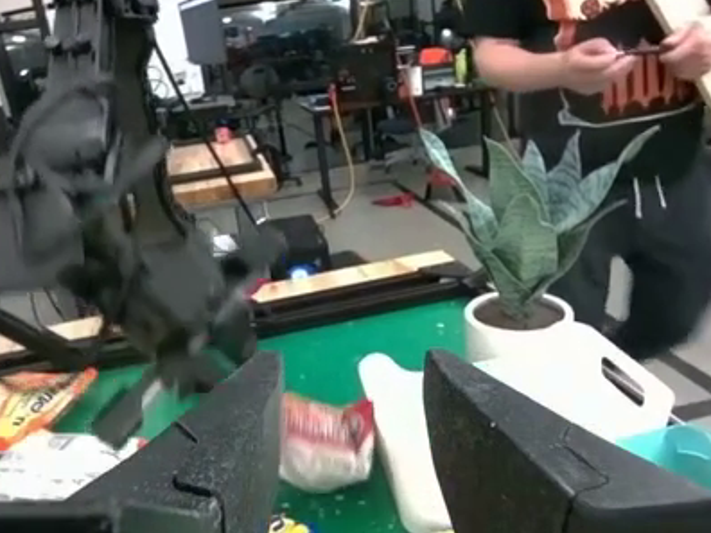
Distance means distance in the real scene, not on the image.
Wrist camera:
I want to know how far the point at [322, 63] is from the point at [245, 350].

I get 4.560 meters.

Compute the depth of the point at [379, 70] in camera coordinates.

Estimated at 4.766 meters.

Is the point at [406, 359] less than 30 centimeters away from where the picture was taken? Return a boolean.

false

